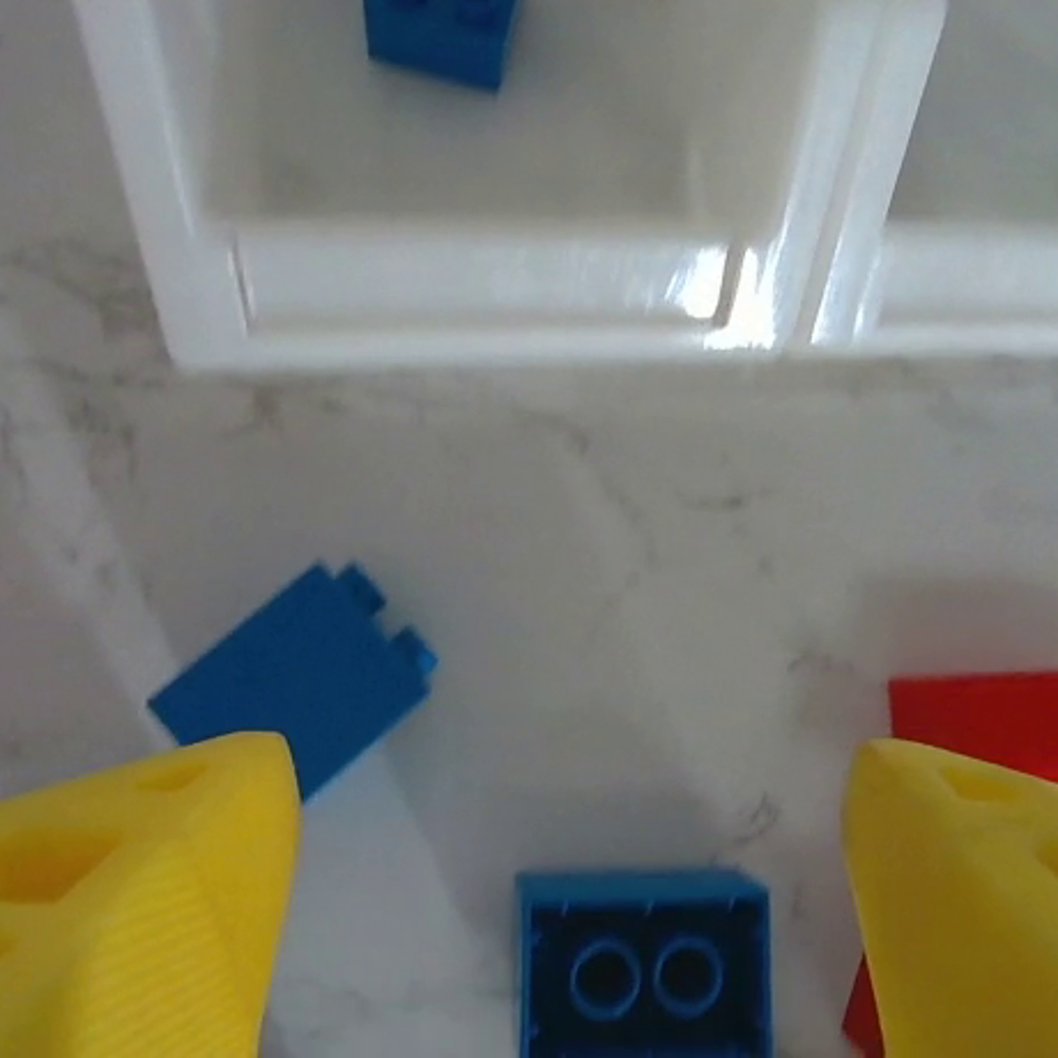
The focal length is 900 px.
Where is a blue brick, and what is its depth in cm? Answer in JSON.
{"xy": [440, 10], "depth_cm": 19.4}
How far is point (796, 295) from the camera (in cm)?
17.5
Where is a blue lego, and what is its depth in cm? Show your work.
Pixel: (307, 672)
Opposite edges: (243, 624), (356, 757)
Apparent span = √((356 − 243)² + (757 − 624)²) = 175 px
True span ≈ 3.1 cm
Depth = focal length × true span / apparent span = 900 × 3.1 / 175 = 15.9 cm
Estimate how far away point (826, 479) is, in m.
0.212
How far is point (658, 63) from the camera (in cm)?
22.0
